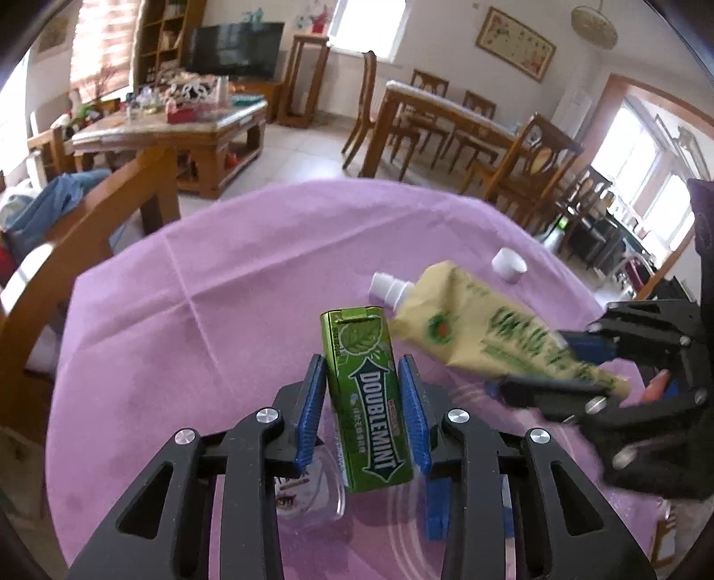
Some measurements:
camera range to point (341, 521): 0.10 m
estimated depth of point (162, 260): 0.16 m
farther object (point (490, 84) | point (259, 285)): point (490, 84)
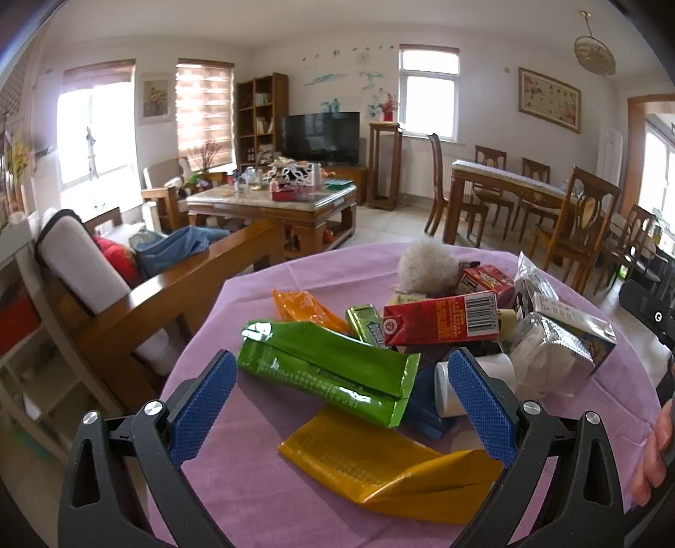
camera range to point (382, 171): 3.16 m
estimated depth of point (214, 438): 0.15 m
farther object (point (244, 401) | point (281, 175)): point (281, 175)
